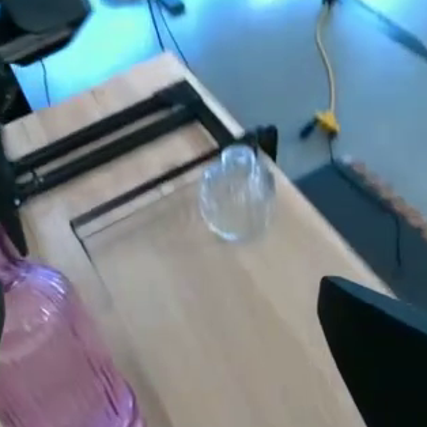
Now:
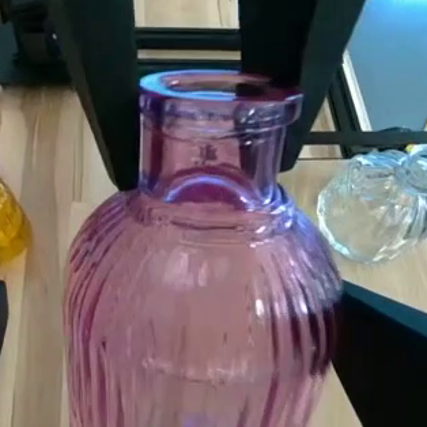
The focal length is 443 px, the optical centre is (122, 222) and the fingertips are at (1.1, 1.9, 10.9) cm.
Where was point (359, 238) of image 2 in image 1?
[239, 222]
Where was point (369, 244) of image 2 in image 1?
[248, 223]
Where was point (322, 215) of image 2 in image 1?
[208, 221]
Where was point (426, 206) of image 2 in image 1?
[258, 181]
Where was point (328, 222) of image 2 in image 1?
[214, 223]
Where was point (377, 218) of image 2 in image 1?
[236, 205]
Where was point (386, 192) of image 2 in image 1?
[227, 188]
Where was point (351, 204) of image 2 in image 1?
[218, 204]
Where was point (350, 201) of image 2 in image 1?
[216, 203]
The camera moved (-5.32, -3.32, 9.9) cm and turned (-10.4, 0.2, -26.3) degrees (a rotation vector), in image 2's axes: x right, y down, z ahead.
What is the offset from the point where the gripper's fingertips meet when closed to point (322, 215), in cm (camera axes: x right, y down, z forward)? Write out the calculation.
Match in image 1: (208, 221)
Lens distortion: small
With the camera's turn undone = (208, 221) rotated by (10.4, -0.2, 26.3) degrees = (217, 181)
Shift in x = 217 - 322 = -105 px
Pixels from centre = 217 - 122 = 95 px
Depth = (focal length · move right - pixels from centre · move ahead) / shift = (443 · (-5.32) - 95 · 9.9) / (-105) = (-2356.76 - 940.5) / (-105) = -3297.26 / (-105) = 31.4 cm
Right of the camera = (x - centre x) · depth / focal length = (322 - 122) · 31.4 / 443 = 14.2 cm
Down from the camera = (y - centre y) · depth / focal length = (215 - 222) · 31.4 / 443 = -0.5 cm
Offset = (right, down, depth) - fingertips = (14.2, -0.5, 31.4) - (1.1, 1.9, 10.9) = (13.1, -2.4, 20.5) cm
Between the fingers? no
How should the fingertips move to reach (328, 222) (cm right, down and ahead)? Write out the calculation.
Match in image 1: (214, 223)
Lens distortion: small
With the camera's turn undone = (214, 223) rotated by (10.4, -0.2, 26.3) degrees = (221, 186)
Shift in x = 221 - 328 = -107 px
Pixels from centre = 221 - 122 = 99 px
Depth = (focal length · move right - pixels from centre · move ahead) / shift = (443 · (-5.32) - 99 · 9.9) / (-107) = (-2356.76 - 980.1) / (-107) = -3336.86 / (-107) = 31.2 cm
Right of the camera = (x - centre x) · depth / focal length = (328 - 122) · 31.2 / 443 = 14.5 cm
Down from the camera = (y - centre y) · depth / focal length = (222 - 222) · 31.2 / 443 = 0.0 cm
Offset = (right, down, depth) - fingertips = (14.5, 0.0, 31.2) - (1.1, 1.9, 10.9) = (13.4, -1.9, 20.3) cm
Between the fingers? no
